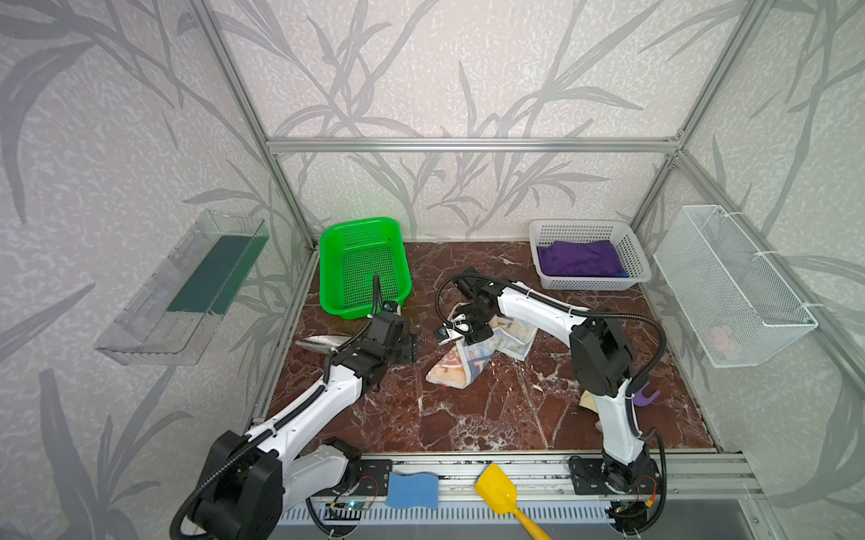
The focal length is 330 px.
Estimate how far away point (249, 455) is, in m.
0.439
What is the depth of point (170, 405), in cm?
67.2
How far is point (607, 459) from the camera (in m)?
0.673
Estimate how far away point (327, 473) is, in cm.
59.7
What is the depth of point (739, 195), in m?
0.796
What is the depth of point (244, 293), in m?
0.911
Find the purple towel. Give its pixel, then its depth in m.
(596, 257), 1.152 m
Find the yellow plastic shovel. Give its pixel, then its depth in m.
(495, 488), 0.729 m
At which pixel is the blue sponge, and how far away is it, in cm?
(405, 488), 71.3 cm
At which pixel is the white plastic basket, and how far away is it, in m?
(619, 232), 1.171 m
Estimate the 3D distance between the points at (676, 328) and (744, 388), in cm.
25.7
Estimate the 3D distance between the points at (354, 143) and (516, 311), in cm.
69.7
